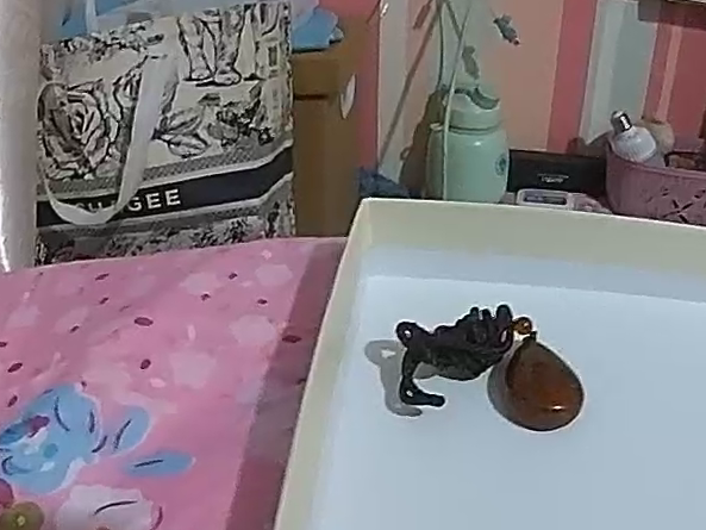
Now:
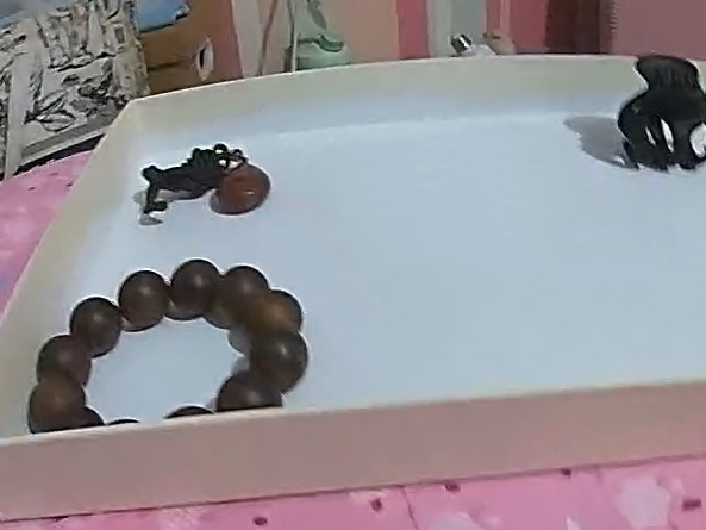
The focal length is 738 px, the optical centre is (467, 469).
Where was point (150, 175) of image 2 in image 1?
[408, 336]
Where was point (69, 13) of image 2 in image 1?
[219, 19]
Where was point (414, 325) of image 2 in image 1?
out of view
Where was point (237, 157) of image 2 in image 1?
[523, 330]
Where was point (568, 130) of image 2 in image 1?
out of view
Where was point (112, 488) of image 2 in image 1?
out of view
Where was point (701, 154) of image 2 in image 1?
out of view
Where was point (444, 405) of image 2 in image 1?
out of view
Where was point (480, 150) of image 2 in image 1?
out of view
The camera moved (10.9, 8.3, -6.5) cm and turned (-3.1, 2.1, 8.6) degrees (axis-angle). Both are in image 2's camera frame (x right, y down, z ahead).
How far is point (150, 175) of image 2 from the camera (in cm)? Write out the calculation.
In image 1: (408, 336)
Lens distortion: too large to triangulate
Depth by eye ≈ 29.0 cm
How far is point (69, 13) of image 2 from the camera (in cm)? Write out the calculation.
In image 1: (219, 19)
Lens distortion: too large to triangulate
Depth by eye ≈ 53.3 cm
